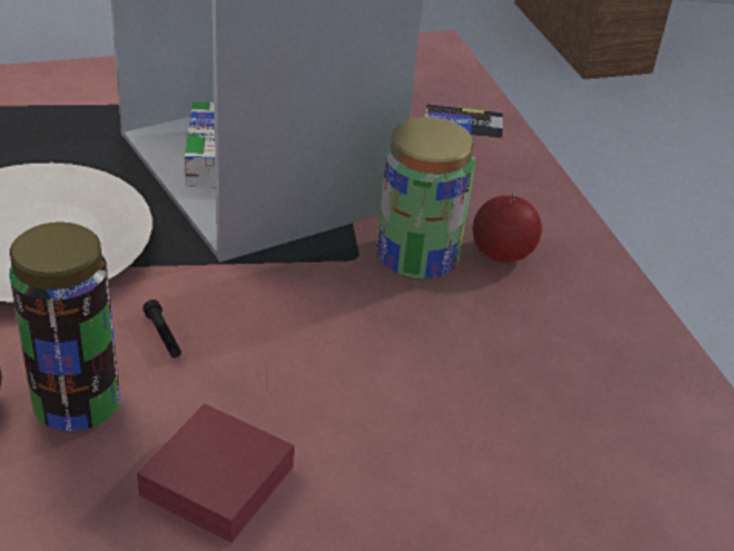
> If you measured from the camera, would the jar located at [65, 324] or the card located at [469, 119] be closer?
The jar.
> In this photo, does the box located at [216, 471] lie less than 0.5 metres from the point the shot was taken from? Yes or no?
No.
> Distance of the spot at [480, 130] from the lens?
About 1.189 metres.
